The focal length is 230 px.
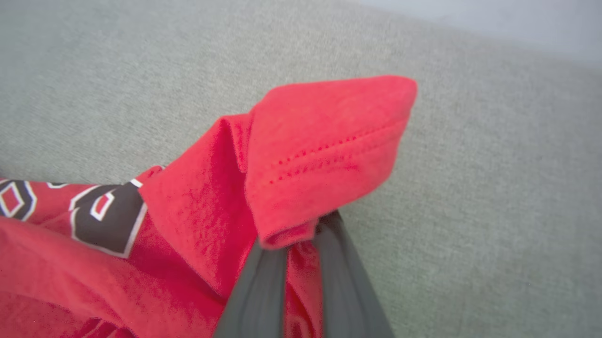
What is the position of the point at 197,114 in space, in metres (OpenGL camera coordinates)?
(-0.079, 0.041, -0.177)

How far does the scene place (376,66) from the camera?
192 mm

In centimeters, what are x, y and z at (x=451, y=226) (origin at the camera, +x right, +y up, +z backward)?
(9.5, -3.8, -14.1)

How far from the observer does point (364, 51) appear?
201mm

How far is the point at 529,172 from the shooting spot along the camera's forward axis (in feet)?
0.505

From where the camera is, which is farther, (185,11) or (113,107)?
(185,11)

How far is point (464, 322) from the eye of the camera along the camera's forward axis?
12.3 centimetres

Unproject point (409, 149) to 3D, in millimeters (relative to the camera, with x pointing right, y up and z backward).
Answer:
(77, 12, -161)

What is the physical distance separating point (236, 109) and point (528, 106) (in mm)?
232

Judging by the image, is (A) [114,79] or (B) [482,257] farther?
(A) [114,79]

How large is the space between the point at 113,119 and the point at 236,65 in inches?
4.24

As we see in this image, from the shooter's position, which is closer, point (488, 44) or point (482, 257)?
point (482, 257)

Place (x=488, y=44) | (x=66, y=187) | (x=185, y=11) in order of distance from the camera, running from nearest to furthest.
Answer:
(x=66, y=187), (x=488, y=44), (x=185, y=11)

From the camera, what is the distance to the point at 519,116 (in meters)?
0.172

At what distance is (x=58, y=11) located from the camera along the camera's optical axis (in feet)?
0.811

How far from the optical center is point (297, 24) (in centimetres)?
21.8

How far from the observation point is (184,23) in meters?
0.222

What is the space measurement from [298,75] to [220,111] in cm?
6.9

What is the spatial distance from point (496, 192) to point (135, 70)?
0.978 feet

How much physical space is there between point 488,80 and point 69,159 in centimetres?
34.1

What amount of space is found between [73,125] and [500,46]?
38.2 centimetres

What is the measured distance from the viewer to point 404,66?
19.3cm

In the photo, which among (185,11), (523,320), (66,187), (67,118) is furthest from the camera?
(185,11)
